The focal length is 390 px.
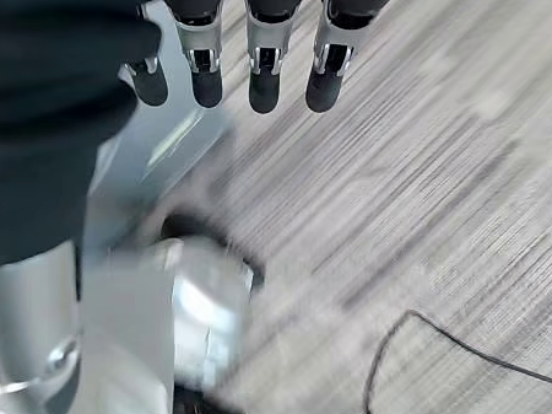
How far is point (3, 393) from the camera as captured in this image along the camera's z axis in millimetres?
67

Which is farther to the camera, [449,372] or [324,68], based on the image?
[449,372]

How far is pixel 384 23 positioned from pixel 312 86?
589mm

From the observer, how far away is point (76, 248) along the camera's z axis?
0.07 meters

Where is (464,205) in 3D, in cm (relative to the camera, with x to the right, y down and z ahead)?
(28.6, -0.3, 63.2)

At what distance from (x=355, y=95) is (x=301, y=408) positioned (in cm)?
50.2

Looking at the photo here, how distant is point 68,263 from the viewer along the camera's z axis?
0.06 metres

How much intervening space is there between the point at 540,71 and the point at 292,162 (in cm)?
41.1

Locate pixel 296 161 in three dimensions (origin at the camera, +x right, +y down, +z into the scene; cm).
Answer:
(3.2, -7.6, 64.4)

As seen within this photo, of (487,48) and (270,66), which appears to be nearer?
(270,66)

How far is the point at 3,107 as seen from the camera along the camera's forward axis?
0.148 feet

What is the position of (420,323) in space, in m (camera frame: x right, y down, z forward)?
(0.214, 0.174, 0.618)

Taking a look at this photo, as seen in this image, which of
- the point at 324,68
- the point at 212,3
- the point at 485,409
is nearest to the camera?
the point at 212,3

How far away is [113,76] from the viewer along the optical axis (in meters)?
0.06

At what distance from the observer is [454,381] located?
1.999 ft

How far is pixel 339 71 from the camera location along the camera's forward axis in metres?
0.15

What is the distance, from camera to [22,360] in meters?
0.07

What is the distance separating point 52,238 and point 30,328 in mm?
18

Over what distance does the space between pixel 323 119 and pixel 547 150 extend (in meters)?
0.34

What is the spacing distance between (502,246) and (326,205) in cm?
26.3

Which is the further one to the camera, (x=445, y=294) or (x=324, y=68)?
(x=445, y=294)

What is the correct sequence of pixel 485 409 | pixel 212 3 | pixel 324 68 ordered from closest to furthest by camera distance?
pixel 212 3
pixel 324 68
pixel 485 409

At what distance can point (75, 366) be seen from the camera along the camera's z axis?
0.252 ft
